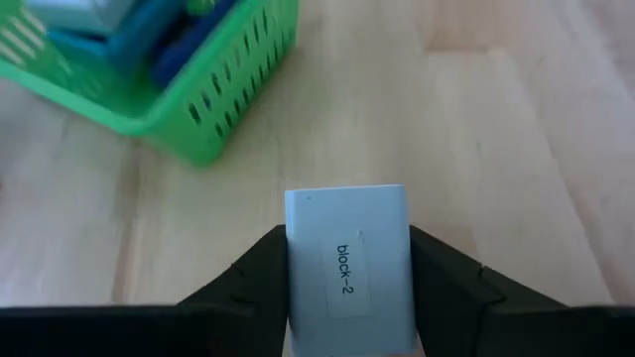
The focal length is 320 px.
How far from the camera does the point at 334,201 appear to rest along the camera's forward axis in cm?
8.9

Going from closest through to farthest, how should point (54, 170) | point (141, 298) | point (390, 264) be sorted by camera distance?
point (390, 264) < point (141, 298) < point (54, 170)

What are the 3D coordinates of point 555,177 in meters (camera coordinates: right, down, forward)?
(0.099, -0.002, 0.134)

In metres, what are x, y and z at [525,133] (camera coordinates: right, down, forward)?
(0.092, -0.022, 0.143)

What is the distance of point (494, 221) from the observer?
12.8 centimetres

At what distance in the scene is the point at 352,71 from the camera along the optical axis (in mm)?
163

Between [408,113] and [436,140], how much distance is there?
1.8 centimetres

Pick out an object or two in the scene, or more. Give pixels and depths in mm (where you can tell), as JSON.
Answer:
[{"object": "green tray", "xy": [149, 68]}, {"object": "white block", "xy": [345, 268], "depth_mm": 85}]

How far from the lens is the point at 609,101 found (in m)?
0.148

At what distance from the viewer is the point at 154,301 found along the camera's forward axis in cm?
12.3

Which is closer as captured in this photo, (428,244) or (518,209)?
(428,244)

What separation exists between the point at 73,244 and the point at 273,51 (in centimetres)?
12.0

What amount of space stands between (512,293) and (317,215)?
4.8 cm

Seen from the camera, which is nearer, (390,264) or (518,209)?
(390,264)

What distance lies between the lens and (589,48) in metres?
0.160

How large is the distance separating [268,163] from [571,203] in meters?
0.128

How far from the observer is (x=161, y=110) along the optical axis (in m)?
0.091

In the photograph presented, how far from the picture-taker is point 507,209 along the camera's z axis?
0.130 meters
